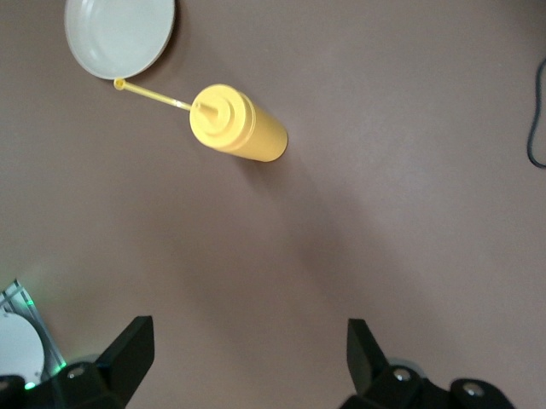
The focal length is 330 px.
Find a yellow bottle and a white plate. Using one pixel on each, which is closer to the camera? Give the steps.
Yellow bottle: pixel (228, 123), depth ≈ 31.4 cm
White plate: pixel (116, 37), depth ≈ 53.2 cm
Comparison: 31.4 < 53.2
Closer: yellow bottle
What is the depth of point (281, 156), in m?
0.475
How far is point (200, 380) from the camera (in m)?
0.529
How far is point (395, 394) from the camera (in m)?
0.095
